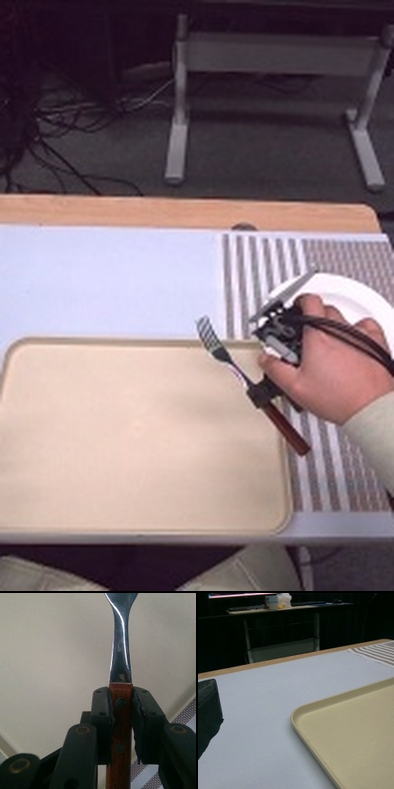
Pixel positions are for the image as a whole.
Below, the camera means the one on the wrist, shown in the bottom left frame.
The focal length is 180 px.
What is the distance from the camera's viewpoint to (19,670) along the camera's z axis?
21.7cm

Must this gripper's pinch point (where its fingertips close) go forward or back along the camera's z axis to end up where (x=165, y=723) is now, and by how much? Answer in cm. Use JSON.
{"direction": "back", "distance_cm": 3.7}

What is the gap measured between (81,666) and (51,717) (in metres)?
0.068

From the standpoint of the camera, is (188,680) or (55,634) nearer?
(188,680)

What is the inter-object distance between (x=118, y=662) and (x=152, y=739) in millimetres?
45

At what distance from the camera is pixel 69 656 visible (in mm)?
199

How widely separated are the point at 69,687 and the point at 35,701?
1.84 inches

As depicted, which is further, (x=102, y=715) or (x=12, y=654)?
(x=12, y=654)

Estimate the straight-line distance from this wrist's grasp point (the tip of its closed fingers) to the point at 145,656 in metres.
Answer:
0.084

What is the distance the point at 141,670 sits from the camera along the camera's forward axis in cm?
17.8

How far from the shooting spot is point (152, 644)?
0.175 m

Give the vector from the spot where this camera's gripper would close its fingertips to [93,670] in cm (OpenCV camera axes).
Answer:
(-1.8, -2.9, 8.0)

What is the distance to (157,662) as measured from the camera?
17.4 cm

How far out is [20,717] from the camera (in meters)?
0.218

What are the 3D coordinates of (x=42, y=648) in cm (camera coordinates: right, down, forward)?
(-6.5, -5.0, 20.8)

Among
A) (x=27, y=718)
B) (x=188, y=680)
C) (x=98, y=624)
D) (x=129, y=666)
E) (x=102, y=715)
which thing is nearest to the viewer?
(x=102, y=715)

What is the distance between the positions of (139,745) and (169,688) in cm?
10.8

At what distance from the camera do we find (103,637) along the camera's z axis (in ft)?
0.619

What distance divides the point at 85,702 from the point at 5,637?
130 mm

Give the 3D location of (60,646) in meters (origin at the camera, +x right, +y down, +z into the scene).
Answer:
(-0.042, -0.050, 0.202)

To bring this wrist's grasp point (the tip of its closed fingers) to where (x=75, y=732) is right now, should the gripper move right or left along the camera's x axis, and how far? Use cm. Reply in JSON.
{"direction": "left", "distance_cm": 2.2}

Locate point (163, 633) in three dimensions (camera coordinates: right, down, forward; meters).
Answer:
(0.064, -0.057, 0.172)

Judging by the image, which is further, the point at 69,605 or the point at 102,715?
the point at 69,605

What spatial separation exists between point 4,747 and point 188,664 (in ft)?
0.742

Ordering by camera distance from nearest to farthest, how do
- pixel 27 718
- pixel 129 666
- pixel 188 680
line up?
pixel 129 666 < pixel 188 680 < pixel 27 718

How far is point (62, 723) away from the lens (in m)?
0.203

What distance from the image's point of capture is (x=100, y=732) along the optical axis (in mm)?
75
